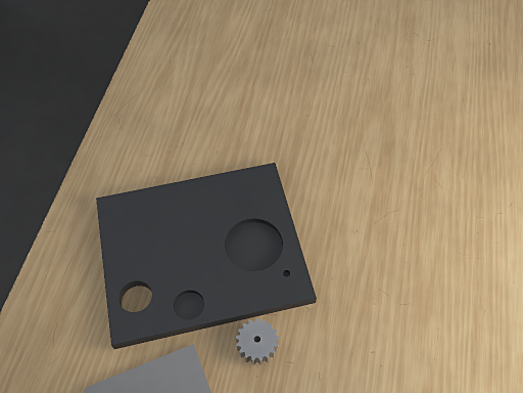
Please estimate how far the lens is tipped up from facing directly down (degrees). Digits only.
31
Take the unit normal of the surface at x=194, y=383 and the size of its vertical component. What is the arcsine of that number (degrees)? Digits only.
90
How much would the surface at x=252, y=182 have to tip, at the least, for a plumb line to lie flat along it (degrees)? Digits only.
90
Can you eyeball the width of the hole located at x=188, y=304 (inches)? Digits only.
1.1
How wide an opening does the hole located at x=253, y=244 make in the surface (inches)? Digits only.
2.1
